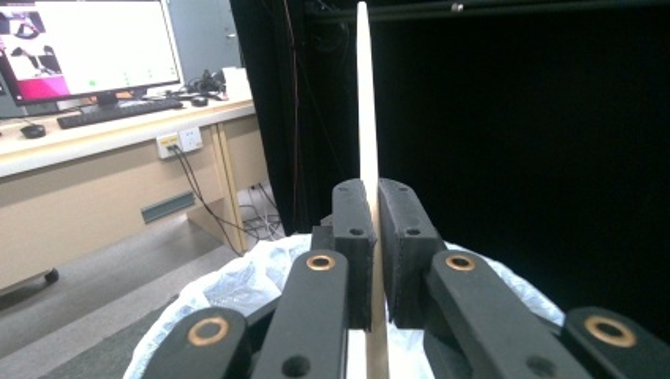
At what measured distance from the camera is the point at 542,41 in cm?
80.9

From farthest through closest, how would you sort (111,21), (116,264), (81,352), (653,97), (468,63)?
1. (116,264)
2. (111,21)
3. (81,352)
4. (468,63)
5. (653,97)

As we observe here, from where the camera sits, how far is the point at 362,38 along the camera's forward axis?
8.22 inches

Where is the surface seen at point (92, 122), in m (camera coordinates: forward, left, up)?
(1.279, 0.914, 0.254)

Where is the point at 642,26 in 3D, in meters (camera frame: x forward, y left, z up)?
(0.692, -0.622, 0.332)

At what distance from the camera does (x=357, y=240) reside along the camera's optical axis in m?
0.079

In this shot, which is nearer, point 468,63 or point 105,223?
point 468,63

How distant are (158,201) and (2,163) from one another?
476mm

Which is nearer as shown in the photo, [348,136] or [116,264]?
[348,136]

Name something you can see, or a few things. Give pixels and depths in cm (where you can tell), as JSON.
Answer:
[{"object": "monitor", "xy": [86, 48], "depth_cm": 135.5}, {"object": "pale wooden stick", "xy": [367, 119]}]

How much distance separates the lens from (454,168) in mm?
1087

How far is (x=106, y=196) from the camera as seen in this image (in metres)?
1.226

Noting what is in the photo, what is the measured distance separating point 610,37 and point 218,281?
918 mm

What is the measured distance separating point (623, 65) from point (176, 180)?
4.759 feet

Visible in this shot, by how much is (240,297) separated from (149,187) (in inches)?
50.46

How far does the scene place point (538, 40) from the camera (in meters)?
0.814

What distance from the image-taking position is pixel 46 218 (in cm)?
111.5

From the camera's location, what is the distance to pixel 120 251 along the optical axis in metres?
1.783
